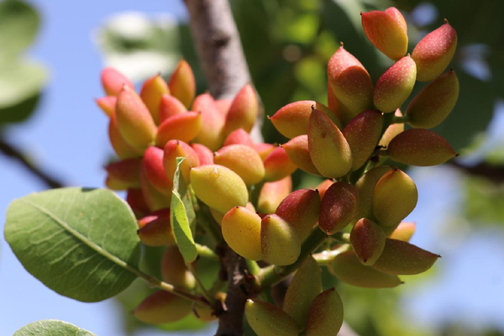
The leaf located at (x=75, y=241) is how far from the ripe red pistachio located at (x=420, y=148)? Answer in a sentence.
The distance of the ripe red pistachio located at (x=420, y=148) from the leaf located at (x=75, y=241) is about 12.5cm.
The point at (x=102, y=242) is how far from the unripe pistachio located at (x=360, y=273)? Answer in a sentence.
The distance of the unripe pistachio located at (x=360, y=273) from the point at (x=102, y=242) is about 9.2cm.
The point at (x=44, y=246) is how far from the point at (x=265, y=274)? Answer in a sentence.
The distance of the point at (x=265, y=274) from the point at (x=44, y=246) is about 7.7cm.
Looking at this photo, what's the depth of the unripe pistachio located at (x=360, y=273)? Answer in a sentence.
From the look of it, the unripe pistachio located at (x=360, y=273) is 29.6cm from the camera.
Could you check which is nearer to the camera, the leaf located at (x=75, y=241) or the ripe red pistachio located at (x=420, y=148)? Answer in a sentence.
Of the leaf located at (x=75, y=241) and the ripe red pistachio located at (x=420, y=148), the one in front from the camera's view is the ripe red pistachio.
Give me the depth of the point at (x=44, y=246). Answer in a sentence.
The picture puts the point at (x=44, y=246) at a depth of 31.2cm.
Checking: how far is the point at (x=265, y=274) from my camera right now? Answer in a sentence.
The z-distance from the camera to the point at (x=265, y=274) is 30.4cm.
